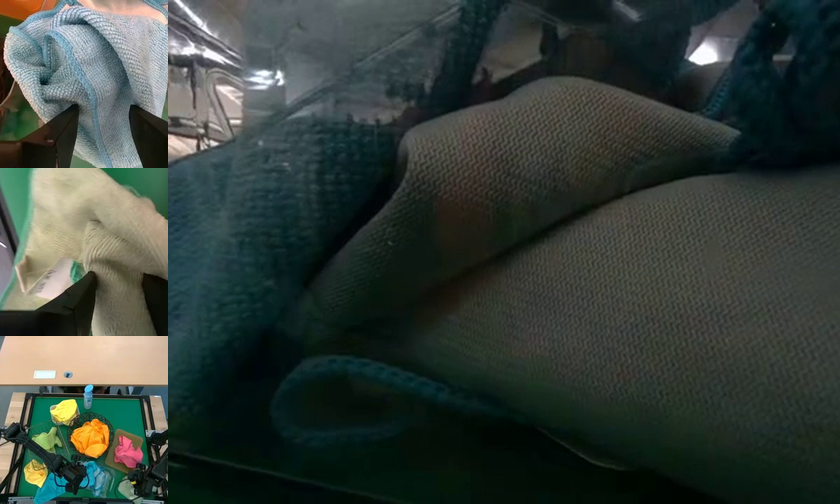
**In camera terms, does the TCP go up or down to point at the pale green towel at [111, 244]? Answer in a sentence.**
Seen from the hand camera, aiming at the pale green towel at [111, 244] calls for a shift up.

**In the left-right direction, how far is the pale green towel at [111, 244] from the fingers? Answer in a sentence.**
The horizontal offset in the image from the tool tip to the pale green towel at [111, 244] is 7 millimeters to the left.

